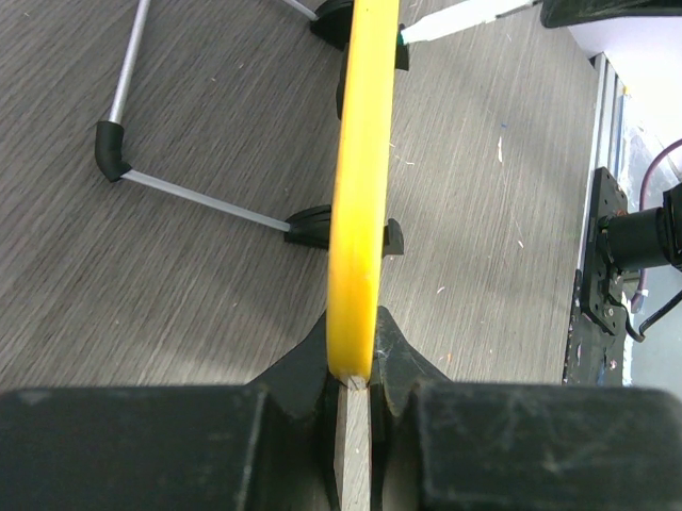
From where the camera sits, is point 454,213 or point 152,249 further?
point 454,213

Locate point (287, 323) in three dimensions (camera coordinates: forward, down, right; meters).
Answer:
(0.252, 0.037, -0.029)

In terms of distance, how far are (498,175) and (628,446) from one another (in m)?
0.407

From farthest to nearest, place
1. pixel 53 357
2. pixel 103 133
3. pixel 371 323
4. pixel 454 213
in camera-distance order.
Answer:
pixel 454 213
pixel 103 133
pixel 53 357
pixel 371 323

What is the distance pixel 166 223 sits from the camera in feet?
0.733

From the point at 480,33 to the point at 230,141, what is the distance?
308 mm

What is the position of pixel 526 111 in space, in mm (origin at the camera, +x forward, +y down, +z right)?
(466, -149, 193)

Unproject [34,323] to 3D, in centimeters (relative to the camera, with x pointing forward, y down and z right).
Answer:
(18.5, 2.7, -12.0)

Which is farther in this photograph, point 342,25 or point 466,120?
point 466,120

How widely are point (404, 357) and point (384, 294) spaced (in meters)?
0.203

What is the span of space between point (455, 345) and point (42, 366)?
0.817ft

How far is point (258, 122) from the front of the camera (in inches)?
10.42

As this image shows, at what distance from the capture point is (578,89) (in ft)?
1.835

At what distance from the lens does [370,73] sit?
0.071 meters

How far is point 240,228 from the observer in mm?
246

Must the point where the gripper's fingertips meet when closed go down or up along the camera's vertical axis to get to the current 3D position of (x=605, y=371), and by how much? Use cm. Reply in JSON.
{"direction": "down", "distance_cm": 10.0}

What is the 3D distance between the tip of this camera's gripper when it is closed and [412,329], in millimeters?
167

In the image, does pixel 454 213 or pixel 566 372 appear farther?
pixel 566 372

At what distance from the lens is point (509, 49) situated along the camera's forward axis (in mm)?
468

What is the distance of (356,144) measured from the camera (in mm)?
69

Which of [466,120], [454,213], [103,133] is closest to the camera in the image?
[103,133]

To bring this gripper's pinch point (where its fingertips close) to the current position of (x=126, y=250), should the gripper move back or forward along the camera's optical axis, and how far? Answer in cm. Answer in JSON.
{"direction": "forward", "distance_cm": 6.1}

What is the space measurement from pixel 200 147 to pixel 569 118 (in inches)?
18.05

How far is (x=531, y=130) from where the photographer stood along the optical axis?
18.24 inches

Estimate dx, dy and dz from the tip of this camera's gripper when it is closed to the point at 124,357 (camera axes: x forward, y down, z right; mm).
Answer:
(52, 25, -98)

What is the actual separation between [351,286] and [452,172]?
0.318 meters

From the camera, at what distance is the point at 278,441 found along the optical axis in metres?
0.047
